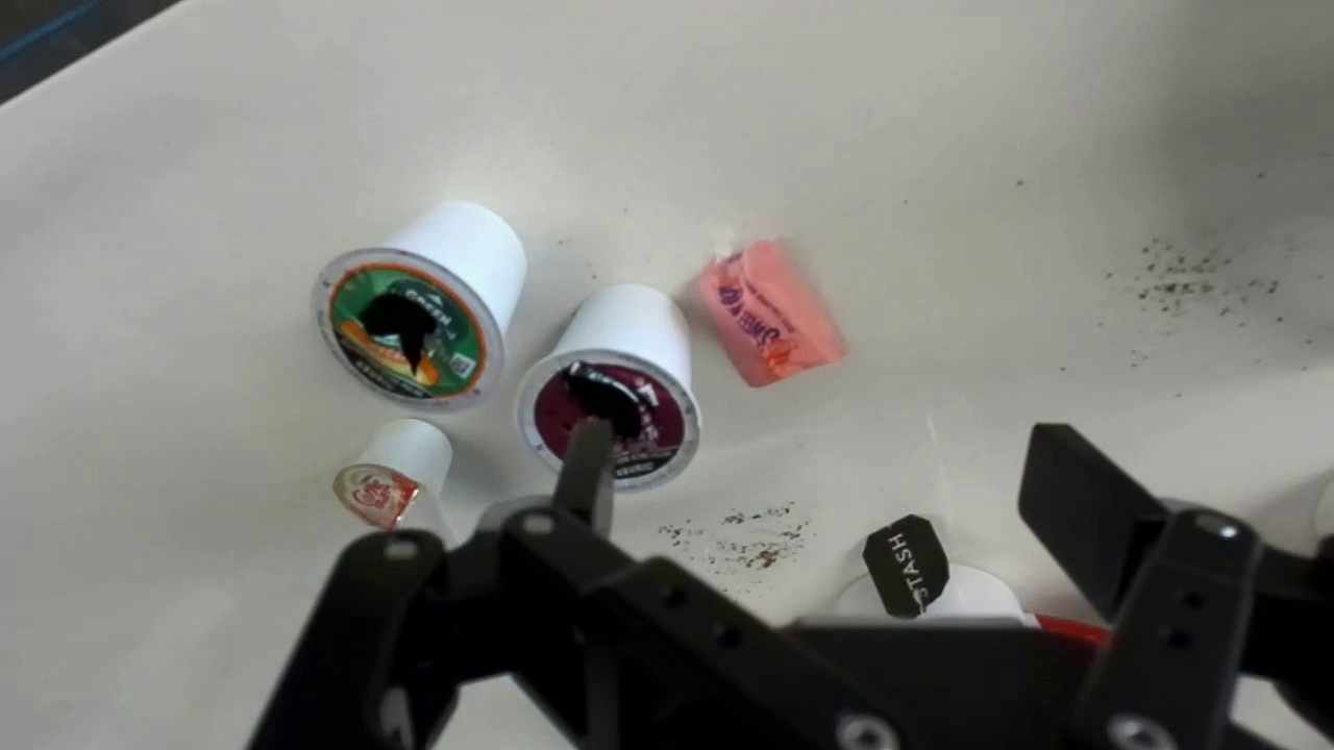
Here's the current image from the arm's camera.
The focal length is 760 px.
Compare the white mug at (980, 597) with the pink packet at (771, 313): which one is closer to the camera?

pink packet

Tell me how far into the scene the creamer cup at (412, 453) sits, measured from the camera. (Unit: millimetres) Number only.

257

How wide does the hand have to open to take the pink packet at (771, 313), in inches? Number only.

1.3

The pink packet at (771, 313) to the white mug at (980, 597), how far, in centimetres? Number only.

13.9

